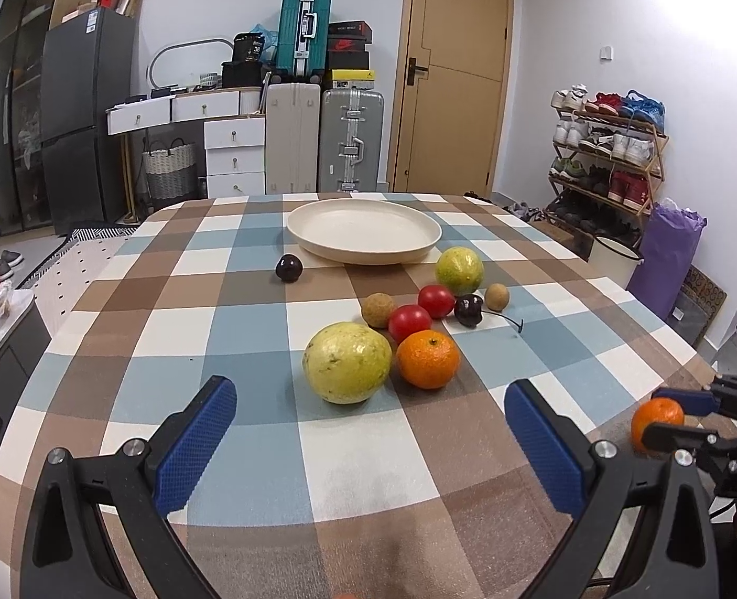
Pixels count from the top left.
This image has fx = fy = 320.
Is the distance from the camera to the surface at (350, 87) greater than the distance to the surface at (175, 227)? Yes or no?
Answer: yes
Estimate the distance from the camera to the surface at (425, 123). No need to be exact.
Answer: 261 centimetres, roughly.
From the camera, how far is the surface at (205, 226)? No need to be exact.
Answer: Somewhere near 49 centimetres.
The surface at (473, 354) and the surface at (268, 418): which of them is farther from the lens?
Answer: The more distant is the surface at (473, 354).
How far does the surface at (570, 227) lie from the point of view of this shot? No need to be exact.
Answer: I'd estimate 173 centimetres.
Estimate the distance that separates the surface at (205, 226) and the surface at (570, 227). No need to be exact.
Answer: Around 202 centimetres.
